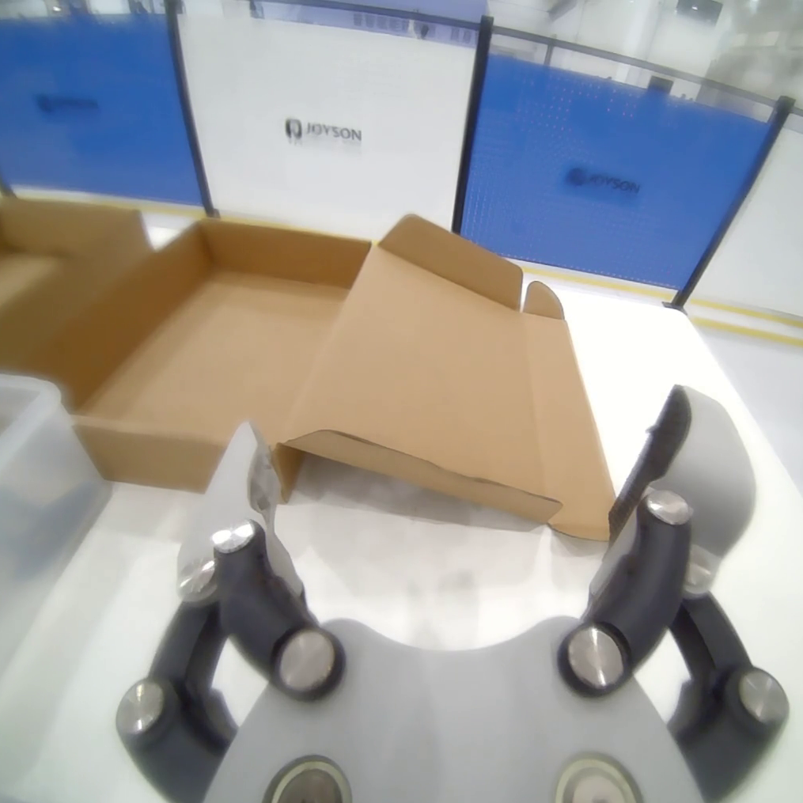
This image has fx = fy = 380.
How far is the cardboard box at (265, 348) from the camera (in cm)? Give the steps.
True size ≈ 48.5 cm
Opposite edges: (70, 324), (582, 387)
Size in pixels = √((582 − 70)² + (387 − 324)²) = 516 px
Depth = focal length × true size ÷ size in pixels = 380 × 48.5 ÷ 516 = 35.7 cm
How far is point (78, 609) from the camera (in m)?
0.217
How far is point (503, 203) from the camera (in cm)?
212.9
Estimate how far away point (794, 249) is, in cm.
221.7
